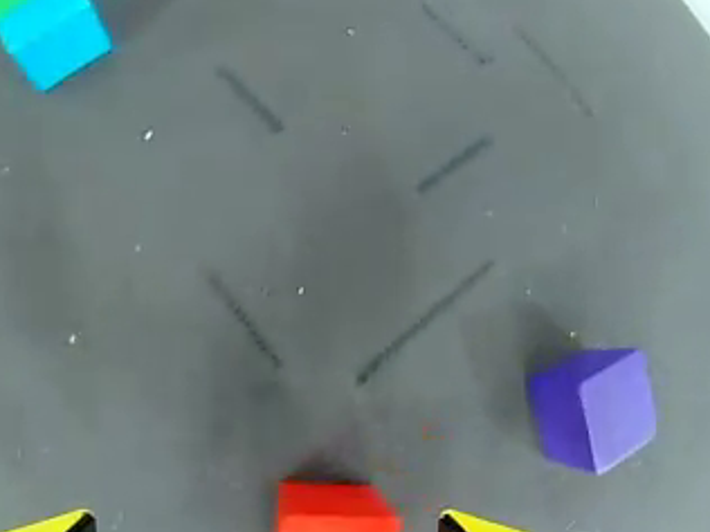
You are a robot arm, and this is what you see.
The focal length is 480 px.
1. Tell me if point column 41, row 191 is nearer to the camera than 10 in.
yep
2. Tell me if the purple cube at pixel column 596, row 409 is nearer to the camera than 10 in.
yep
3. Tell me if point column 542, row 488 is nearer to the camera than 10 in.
yep
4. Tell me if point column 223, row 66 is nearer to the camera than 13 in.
yep
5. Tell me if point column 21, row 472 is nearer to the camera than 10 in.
yep
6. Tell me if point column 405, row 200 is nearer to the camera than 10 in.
yep
